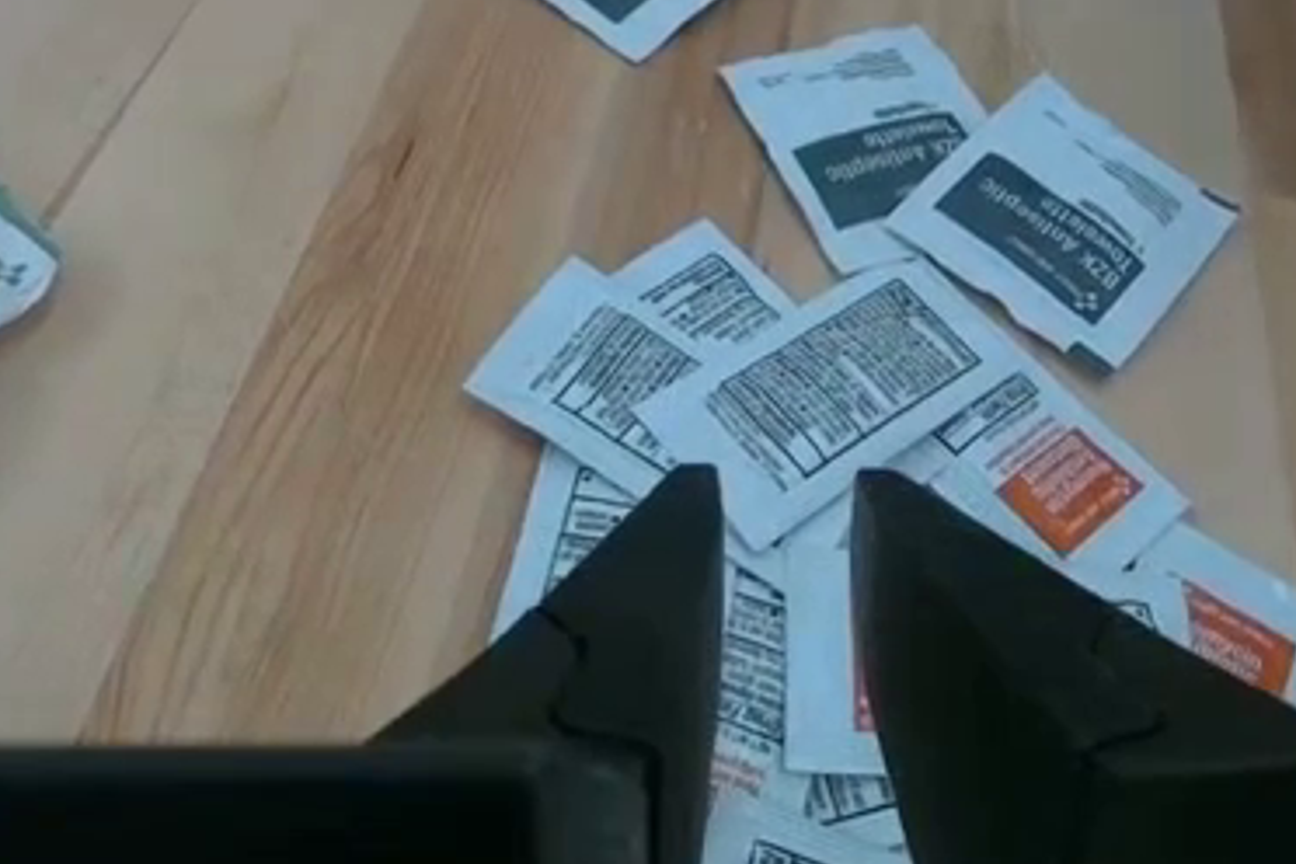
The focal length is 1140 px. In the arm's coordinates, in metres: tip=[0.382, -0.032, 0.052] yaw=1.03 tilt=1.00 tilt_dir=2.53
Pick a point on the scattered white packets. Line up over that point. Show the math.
Scattered white packets: at (837, 388)
Spot straight below the gripper: (698, 712)
Gap right in the image ~ 0.024 m
Gap up in the image ~ 0.052 m
Image right, in the arm's axes = (cos(yaw), sin(yaw)) = (cos(1.03), sin(1.03)) = (0.515, 0.857)
Image up, in the arm's axes = (-sin(yaw), cos(yaw)) = (-0.857, 0.515)
Move = gap right * image right + gap up * image up = 0.024 * (0.515, 0.857) + 0.052 * (-0.857, 0.515) = (-0.032, 0.047) m
Target = tip + move = (0.382, -0.032) + (-0.032, 0.047) = (0.350, 0.015) m
Length of the move = sqrt((-0.032)**2 + 0.047**2) = 0.057 m
Lined up to begin with (within 0.02 m)? 0.057 >= 0.02, so no
